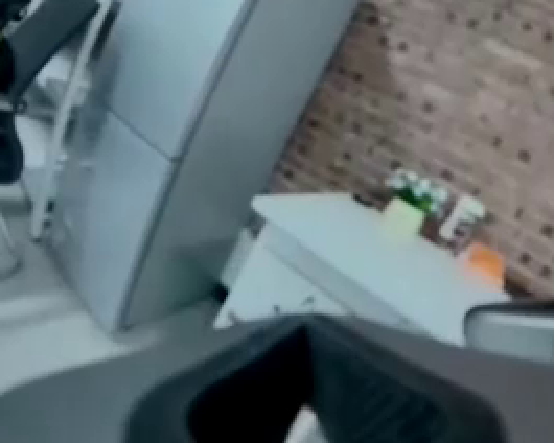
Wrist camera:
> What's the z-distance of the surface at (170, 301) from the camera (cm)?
The camera is 116.4 cm from the surface at (170, 301).
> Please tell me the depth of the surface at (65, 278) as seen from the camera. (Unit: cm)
Somewhere near 107.2 cm.
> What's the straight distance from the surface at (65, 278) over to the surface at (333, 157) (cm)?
Straight line: 109.0 cm.
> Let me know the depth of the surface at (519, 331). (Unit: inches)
5.0 in or so.
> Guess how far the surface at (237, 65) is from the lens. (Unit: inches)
About 28.3 in.
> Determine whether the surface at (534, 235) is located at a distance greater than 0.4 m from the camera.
Yep.
